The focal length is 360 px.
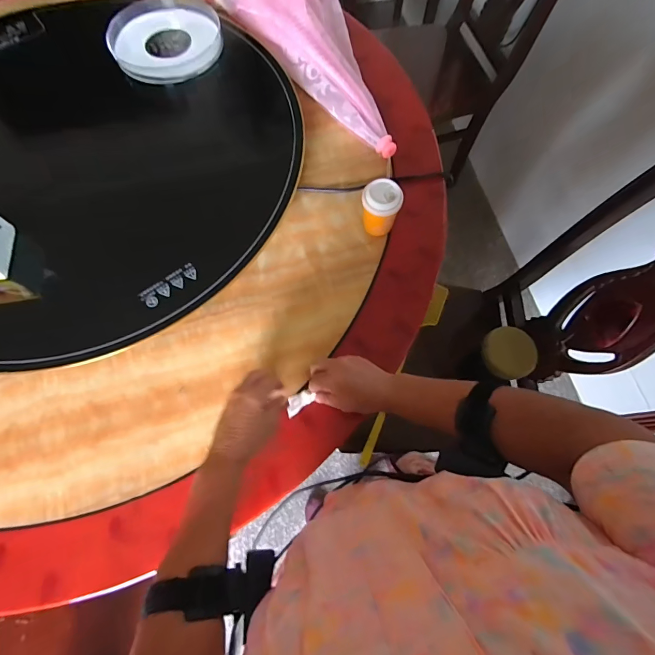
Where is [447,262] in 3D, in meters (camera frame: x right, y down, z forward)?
(0.472, -0.256, 1.430)

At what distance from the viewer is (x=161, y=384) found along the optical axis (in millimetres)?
515

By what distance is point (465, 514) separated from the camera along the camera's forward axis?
25.1 cm

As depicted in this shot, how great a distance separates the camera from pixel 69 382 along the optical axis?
1.686ft

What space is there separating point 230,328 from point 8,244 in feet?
1.103

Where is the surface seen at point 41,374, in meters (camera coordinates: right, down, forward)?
(-0.408, 0.067, 0.517)

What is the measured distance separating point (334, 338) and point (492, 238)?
3.932 ft

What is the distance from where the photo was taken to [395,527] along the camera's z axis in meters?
0.283

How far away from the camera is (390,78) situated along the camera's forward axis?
0.677 meters

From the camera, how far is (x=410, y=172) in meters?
0.638

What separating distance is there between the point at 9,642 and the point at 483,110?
72.79 inches

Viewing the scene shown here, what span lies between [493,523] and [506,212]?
141.9cm

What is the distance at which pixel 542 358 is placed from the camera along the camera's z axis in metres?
0.755

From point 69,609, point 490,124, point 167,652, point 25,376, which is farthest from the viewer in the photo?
point 490,124

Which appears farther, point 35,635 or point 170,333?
point 35,635

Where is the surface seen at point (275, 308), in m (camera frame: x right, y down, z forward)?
(-0.079, -0.030, 0.552)

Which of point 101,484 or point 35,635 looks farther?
point 35,635

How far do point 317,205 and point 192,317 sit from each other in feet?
0.906

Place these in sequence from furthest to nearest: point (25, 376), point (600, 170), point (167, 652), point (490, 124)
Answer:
point (490, 124), point (600, 170), point (25, 376), point (167, 652)

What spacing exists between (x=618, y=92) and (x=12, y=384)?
142.0cm

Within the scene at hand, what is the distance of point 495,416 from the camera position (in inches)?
13.53

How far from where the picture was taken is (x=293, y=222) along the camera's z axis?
1.972 ft

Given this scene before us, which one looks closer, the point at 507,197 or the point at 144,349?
the point at 144,349
